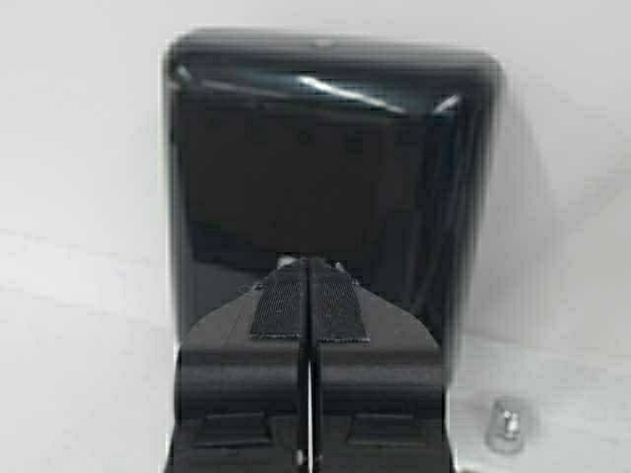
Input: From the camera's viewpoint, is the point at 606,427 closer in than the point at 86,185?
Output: Yes
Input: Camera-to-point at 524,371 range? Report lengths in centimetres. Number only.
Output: 75.8
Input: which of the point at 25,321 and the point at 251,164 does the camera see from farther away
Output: point at 25,321
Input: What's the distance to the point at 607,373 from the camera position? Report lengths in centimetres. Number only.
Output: 72.9
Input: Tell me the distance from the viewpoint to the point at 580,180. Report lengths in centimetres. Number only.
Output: 66.0
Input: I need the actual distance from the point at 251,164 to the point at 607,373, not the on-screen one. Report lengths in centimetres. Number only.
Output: 46.2
